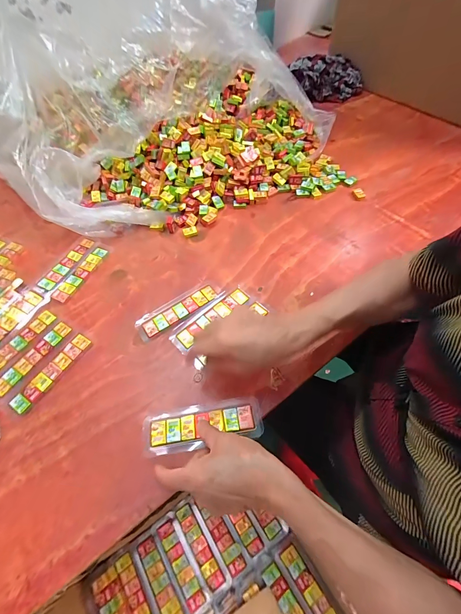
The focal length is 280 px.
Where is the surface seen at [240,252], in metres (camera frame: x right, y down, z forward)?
(0.018, -0.096, 0.487)

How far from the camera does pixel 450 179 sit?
0.56 m

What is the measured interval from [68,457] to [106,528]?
91mm

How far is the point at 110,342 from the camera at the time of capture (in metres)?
0.41

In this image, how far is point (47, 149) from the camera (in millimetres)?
470

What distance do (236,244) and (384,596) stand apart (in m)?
0.45

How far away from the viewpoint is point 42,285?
18.31 inches

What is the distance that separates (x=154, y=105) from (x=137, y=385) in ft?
1.77

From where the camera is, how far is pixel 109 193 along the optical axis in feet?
1.93

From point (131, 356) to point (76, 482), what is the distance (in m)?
0.16

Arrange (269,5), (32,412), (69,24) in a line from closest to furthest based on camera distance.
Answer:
1. (32,412)
2. (69,24)
3. (269,5)

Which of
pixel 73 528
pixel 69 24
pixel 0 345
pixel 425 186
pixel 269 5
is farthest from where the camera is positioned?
pixel 269 5

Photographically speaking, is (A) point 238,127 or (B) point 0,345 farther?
(A) point 238,127

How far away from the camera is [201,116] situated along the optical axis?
57.7cm

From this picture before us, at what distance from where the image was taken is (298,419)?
0.52 metres

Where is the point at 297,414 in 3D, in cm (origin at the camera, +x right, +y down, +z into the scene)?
(12.4, 20.1, 52.4)

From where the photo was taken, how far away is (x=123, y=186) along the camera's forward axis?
583mm

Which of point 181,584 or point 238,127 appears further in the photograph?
point 238,127

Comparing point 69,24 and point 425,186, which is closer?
point 425,186

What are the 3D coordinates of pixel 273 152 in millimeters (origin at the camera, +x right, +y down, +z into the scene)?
(92, -328, 587)

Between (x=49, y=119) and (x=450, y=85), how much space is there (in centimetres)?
105.2

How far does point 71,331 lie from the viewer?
0.42 m

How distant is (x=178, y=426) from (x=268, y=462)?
0.398 ft
